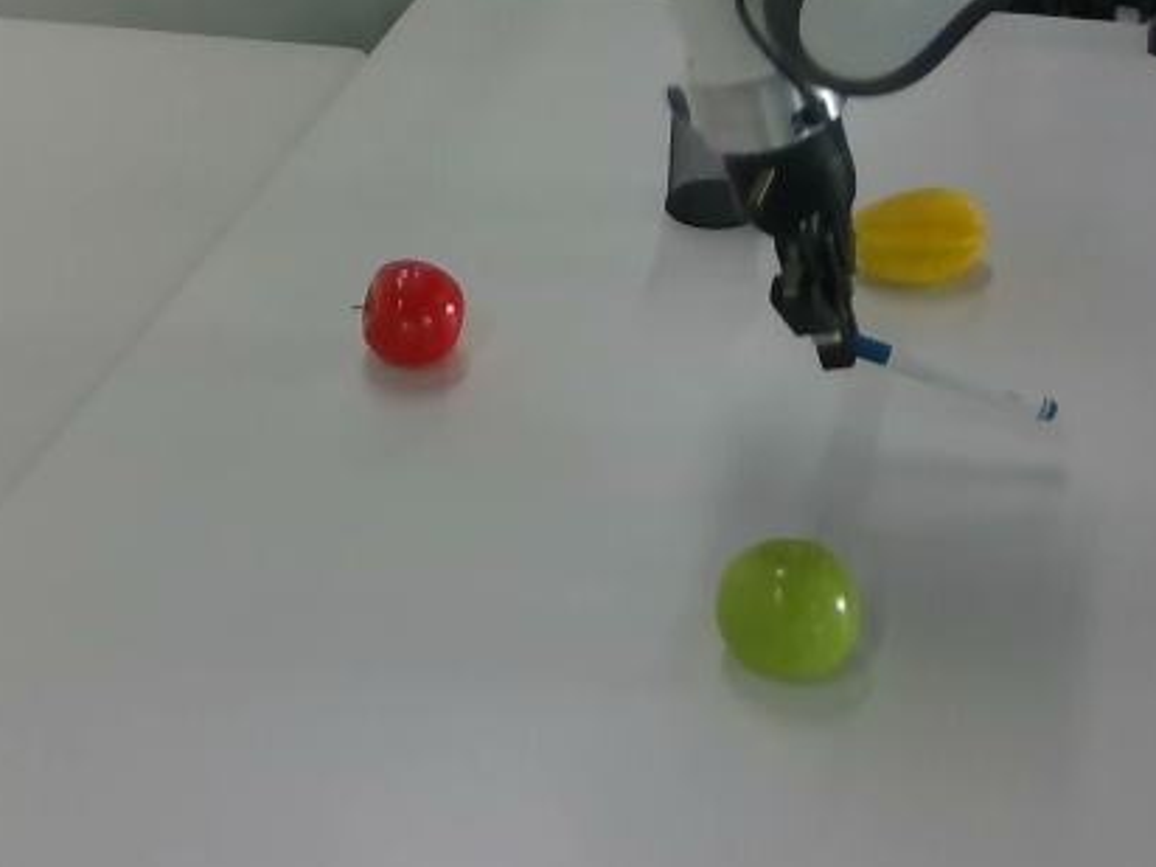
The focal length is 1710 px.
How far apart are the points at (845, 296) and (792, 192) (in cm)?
11.6
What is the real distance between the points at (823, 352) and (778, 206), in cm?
12.2
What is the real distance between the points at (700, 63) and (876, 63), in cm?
15.3
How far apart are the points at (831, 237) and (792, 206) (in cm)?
4.3
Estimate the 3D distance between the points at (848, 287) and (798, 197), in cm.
10.8
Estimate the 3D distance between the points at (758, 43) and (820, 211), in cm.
12.0
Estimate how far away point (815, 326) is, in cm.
110.0
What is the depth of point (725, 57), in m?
1.007
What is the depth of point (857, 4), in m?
0.870
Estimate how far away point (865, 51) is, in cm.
88.2
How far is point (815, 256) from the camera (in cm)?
107.4
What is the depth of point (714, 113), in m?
1.037
